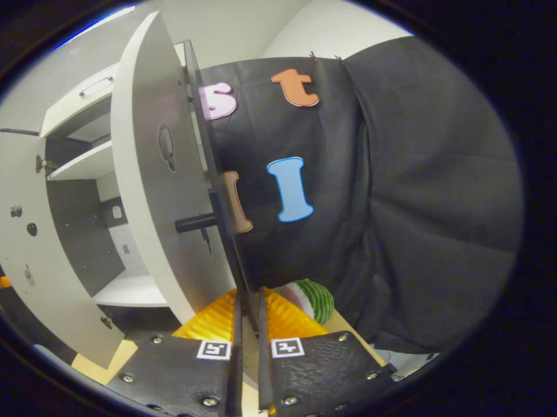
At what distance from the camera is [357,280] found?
707 millimetres

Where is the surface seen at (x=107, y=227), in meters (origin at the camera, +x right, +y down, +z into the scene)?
(-0.512, 0.063, 0.384)

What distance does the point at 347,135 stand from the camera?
0.487 m

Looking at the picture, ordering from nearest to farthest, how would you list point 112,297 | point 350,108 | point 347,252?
point 112,297
point 350,108
point 347,252

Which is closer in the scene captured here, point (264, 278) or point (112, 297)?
point (112, 297)

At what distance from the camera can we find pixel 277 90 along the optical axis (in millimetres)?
512

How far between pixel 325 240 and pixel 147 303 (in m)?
0.547

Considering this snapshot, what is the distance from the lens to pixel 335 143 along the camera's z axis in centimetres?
51.1

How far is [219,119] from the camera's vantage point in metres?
0.531

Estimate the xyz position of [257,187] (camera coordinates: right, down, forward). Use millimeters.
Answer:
(-65, -73, 572)

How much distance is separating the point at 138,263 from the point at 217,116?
1.984 feet

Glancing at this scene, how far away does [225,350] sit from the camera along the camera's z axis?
0.052 m

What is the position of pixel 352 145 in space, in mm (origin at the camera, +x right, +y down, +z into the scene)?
(224, -208, 492)

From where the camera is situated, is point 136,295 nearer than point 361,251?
Yes

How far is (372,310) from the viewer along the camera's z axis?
68.8 cm

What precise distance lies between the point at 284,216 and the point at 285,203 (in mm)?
47

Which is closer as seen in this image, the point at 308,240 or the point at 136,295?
the point at 136,295

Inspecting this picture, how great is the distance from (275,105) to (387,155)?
0.384 metres

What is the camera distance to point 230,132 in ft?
1.768

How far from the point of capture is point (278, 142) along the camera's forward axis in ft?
1.793

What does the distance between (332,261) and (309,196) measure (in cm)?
29.4

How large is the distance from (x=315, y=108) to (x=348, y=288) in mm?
816

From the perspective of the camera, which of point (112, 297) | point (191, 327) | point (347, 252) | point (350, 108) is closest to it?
point (191, 327)
